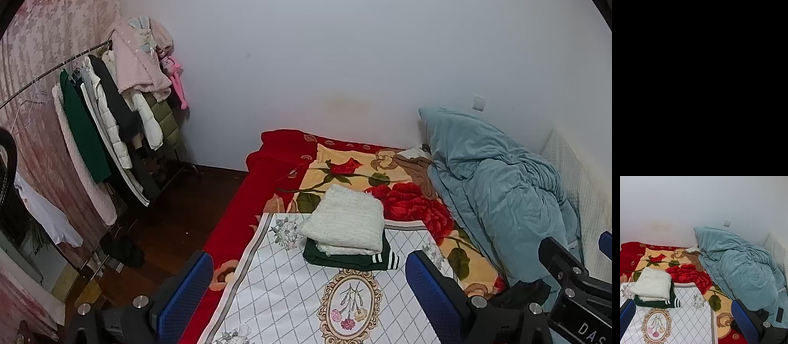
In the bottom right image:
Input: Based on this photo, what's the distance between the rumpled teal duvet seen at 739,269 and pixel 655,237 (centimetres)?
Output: about 106.7 centimetres
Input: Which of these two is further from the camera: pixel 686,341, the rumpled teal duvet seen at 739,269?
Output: the rumpled teal duvet seen at 739,269
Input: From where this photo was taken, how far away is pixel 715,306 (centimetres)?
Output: about 99.6 centimetres
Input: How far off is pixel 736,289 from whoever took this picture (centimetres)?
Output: about 90.6 centimetres
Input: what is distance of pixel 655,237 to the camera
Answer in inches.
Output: about 52.5 inches
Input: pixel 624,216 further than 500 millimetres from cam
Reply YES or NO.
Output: YES
